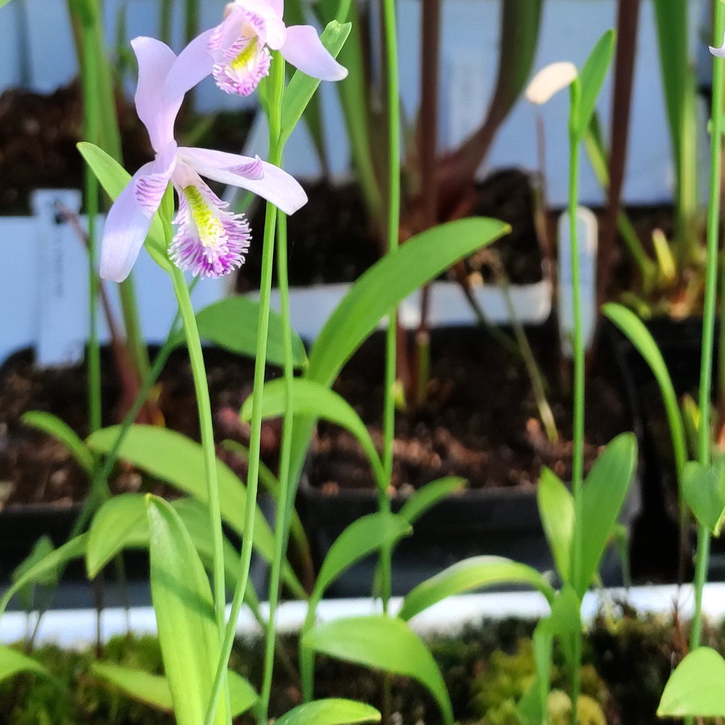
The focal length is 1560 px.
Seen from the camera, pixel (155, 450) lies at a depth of 0.432 meters.
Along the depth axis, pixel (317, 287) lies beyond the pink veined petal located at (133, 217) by 0.362 meters.
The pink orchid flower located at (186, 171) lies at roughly 0.317 meters from the camera.
